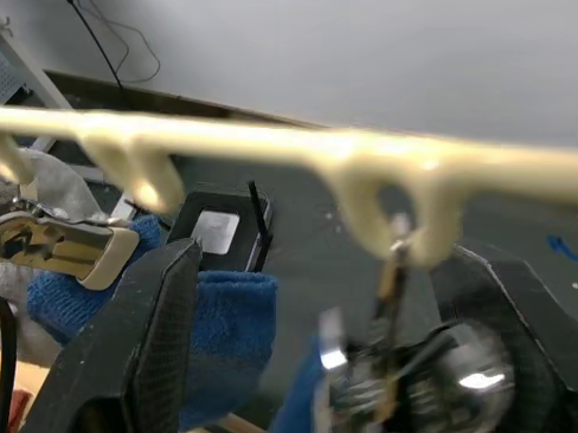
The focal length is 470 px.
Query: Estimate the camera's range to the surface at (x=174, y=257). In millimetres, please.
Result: about 87 mm
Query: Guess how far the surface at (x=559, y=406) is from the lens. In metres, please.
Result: about 0.06 m
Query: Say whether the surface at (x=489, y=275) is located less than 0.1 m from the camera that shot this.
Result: yes
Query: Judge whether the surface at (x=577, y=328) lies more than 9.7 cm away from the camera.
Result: no
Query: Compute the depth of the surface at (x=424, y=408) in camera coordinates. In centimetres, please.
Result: about 8 cm
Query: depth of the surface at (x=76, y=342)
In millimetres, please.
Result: about 66 mm
